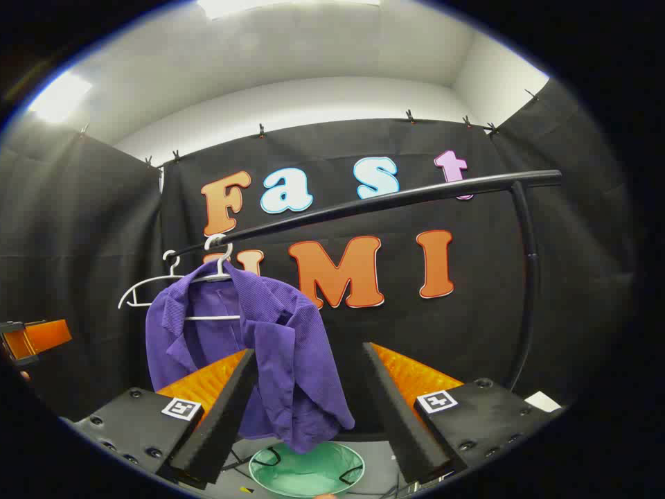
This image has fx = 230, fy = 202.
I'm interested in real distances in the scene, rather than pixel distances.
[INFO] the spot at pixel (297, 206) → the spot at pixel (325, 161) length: 30 cm
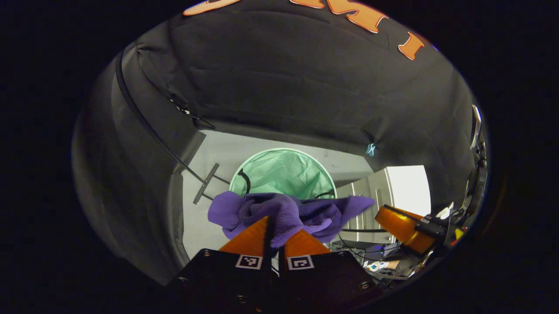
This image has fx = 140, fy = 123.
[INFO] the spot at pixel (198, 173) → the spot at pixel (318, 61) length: 99 cm
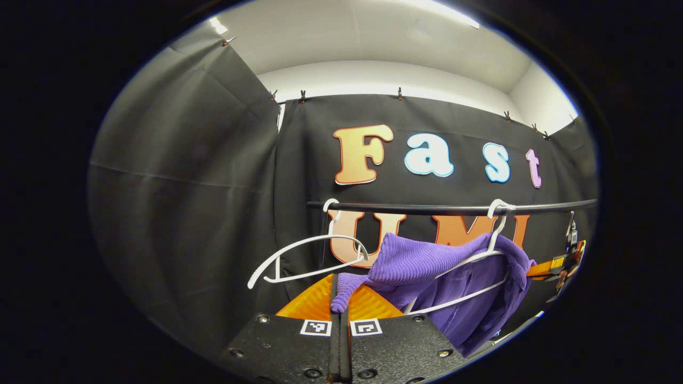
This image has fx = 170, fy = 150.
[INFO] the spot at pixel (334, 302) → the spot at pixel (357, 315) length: 2 cm
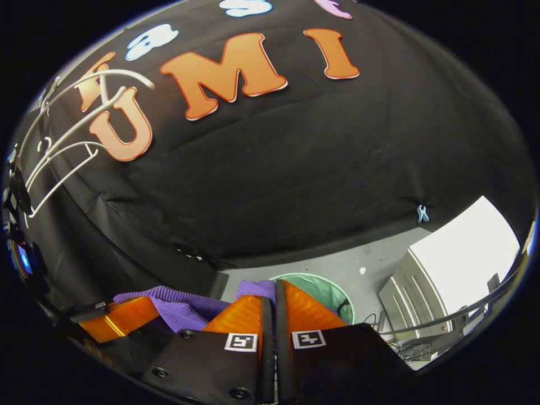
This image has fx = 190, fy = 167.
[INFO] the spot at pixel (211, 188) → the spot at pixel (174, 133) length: 30 cm
